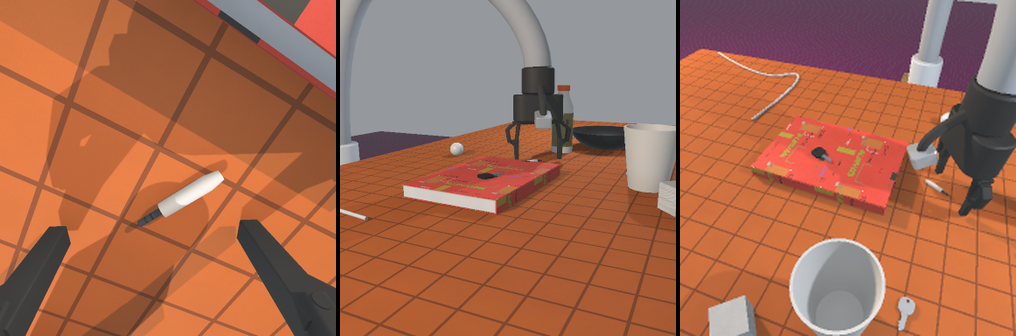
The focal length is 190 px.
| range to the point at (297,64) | 3.1 inches |
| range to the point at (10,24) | 2.6 inches |
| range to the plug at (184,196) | 3.5 inches |
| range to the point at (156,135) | 3.3 inches |
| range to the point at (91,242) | 4.0 inches |
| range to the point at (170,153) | 3.5 inches |
